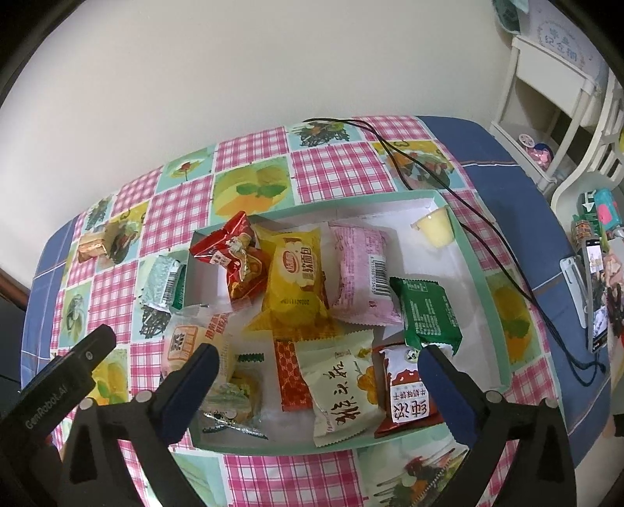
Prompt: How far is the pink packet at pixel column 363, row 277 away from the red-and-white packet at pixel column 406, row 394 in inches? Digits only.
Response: 4.0

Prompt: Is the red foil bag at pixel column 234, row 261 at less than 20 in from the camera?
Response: yes

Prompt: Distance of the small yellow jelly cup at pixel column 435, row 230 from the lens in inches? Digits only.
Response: 8.9

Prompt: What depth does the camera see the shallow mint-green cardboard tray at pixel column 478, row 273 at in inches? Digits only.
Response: 7.9

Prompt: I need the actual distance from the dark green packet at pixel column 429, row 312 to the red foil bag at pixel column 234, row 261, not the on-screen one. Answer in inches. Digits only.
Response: 7.0

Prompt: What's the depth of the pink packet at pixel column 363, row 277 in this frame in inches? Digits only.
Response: 7.6

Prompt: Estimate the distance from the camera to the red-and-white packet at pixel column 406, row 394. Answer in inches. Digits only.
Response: 6.3

